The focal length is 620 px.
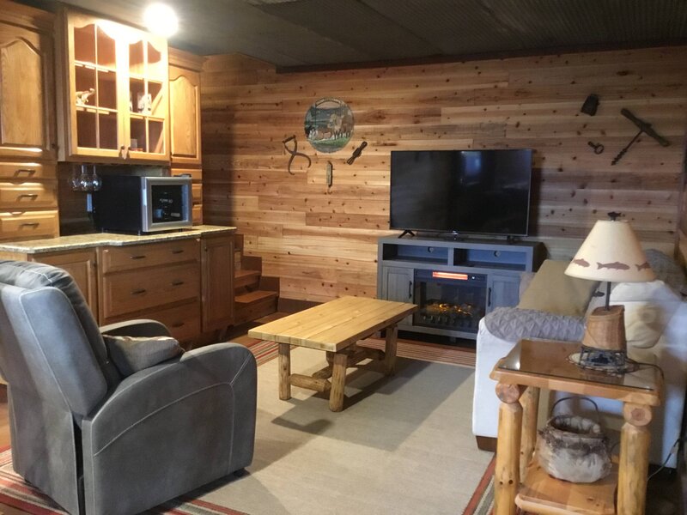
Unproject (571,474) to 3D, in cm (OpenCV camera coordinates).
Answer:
(83, 79, 227)

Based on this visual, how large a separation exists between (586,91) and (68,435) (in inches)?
168

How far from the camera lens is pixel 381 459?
117 inches

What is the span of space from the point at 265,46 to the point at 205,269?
1.87 metres

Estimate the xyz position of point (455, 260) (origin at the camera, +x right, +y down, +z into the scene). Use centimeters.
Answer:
(90, 2, 499)

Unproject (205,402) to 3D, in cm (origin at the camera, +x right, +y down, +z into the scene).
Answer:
(-56, 59, 255)

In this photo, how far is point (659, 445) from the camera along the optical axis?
8.87 ft

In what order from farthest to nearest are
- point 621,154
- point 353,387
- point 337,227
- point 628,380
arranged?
1. point 337,227
2. point 621,154
3. point 353,387
4. point 628,380

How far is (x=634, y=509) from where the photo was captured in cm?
210

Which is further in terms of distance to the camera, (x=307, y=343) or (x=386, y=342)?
(x=386, y=342)

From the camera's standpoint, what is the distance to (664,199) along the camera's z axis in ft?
15.2

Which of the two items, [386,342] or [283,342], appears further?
[386,342]

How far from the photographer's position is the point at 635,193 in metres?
4.71

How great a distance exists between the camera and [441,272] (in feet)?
16.5

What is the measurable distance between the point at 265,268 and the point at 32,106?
2.82 m

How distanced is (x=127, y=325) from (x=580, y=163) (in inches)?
142

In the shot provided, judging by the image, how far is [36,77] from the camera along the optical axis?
3934 mm

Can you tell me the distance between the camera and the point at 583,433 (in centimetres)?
234

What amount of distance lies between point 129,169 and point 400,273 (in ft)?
7.73

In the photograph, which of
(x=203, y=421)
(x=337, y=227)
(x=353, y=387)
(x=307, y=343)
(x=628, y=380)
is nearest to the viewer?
(x=628, y=380)

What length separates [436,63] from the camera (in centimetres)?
526

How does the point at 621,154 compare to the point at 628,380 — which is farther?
the point at 621,154

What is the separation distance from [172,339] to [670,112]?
3.94 m
